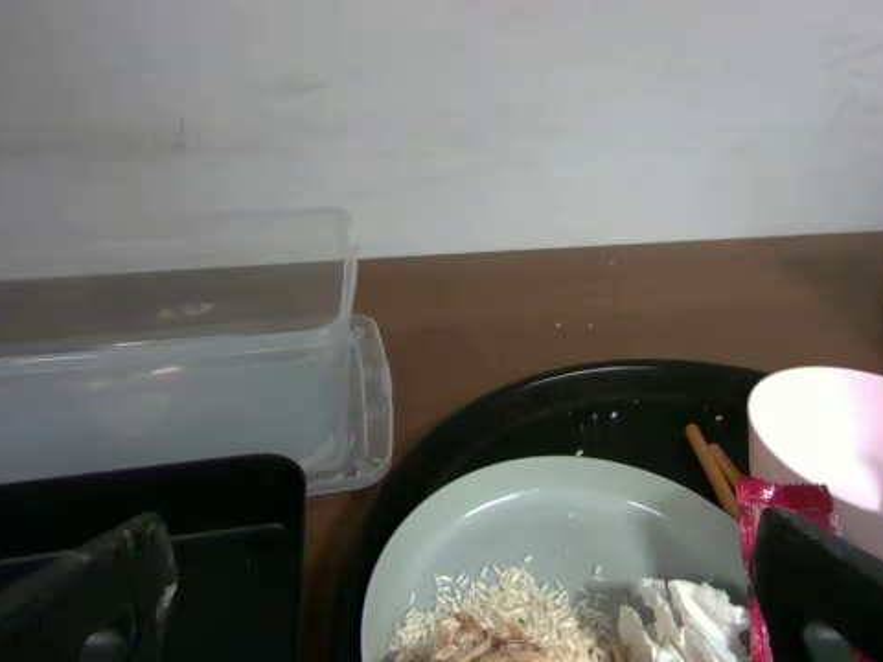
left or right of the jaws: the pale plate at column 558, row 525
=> I'd say right.
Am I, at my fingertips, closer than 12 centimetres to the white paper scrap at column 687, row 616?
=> No
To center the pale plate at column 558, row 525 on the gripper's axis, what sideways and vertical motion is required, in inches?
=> It's 1.9 inches right and 6.0 inches down.
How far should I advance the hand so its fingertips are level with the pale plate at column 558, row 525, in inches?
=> 6.4 inches or so.
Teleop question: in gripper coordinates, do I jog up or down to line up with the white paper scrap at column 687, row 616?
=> It's down.
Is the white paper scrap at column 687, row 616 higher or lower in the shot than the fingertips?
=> In the shot, the white paper scrap at column 687, row 616 appears lower than the fingertips.
